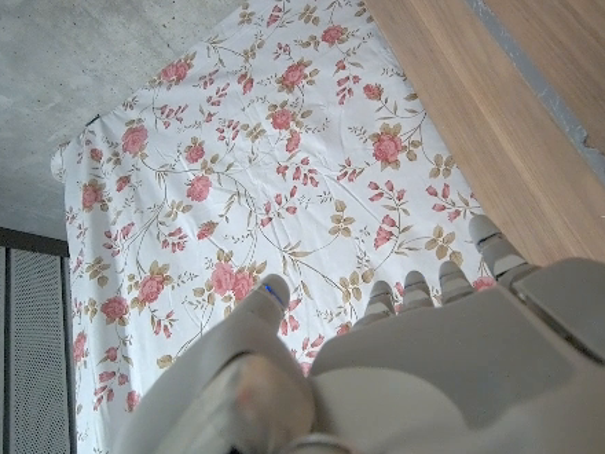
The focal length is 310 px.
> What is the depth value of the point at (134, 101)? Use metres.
about 0.903 metres
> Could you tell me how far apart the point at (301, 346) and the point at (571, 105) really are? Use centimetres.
about 45.6 centimetres
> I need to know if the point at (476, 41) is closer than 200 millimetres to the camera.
nope
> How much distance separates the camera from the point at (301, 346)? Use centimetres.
about 51.7 centimetres
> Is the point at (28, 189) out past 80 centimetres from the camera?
yep
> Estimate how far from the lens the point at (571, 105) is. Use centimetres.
about 19.9 centimetres
